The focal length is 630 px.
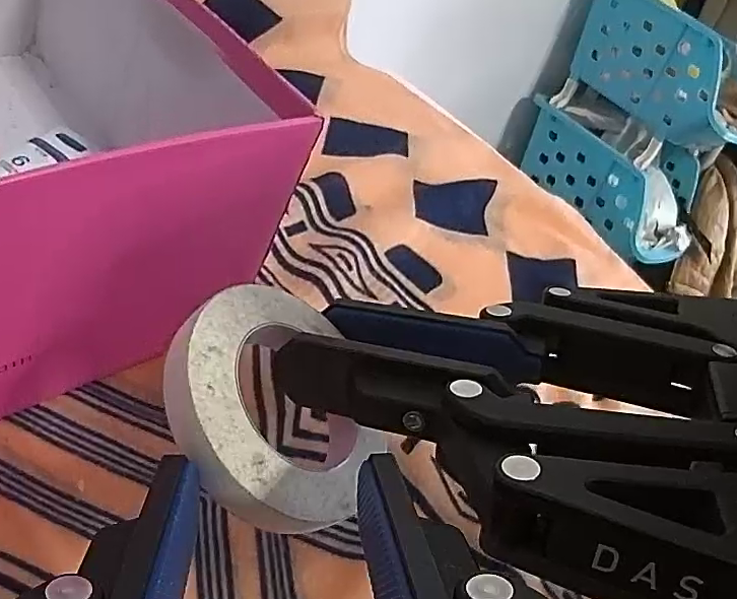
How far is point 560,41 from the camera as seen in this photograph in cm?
82.3

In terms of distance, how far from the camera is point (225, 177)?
0.181 meters

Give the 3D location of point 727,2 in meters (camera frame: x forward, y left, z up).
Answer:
(0.920, -0.678, 0.537)

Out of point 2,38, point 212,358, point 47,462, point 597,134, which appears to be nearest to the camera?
point 212,358

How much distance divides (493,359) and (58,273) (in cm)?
11.9

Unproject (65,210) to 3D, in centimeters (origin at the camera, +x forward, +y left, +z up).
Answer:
(14.3, 7.5, 2.3)

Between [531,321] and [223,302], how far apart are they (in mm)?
79

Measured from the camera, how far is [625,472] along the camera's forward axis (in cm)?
10.0

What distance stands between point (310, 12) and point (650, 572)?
475 millimetres

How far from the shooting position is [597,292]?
0.175 metres

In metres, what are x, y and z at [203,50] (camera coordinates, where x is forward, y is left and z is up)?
(0.222, 0.061, 0.097)

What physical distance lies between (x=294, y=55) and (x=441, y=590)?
17.91 inches

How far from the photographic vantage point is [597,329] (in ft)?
0.500

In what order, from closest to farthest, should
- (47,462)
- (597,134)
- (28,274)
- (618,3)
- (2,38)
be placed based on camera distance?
(28,274) < (47,462) < (2,38) < (618,3) < (597,134)

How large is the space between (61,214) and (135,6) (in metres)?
0.153

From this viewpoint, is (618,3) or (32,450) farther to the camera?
(618,3)

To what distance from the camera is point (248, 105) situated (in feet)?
0.701

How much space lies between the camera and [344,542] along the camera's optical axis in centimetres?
20.9

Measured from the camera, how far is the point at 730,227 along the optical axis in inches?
42.18

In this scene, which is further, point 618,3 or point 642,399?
point 618,3

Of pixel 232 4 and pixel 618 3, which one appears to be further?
pixel 618 3

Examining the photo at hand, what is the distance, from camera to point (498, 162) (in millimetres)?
455

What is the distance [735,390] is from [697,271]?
39.00 inches
